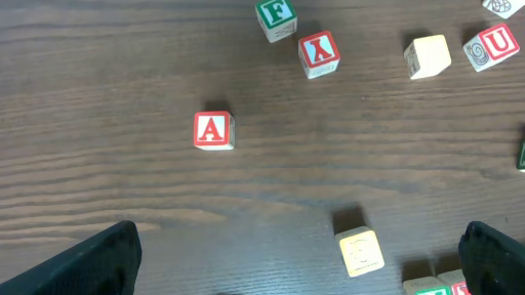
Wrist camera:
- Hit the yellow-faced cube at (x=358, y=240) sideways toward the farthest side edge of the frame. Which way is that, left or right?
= left
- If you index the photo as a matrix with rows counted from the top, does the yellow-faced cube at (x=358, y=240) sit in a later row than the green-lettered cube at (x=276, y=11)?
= yes
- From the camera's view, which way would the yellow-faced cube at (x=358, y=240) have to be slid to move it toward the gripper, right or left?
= left
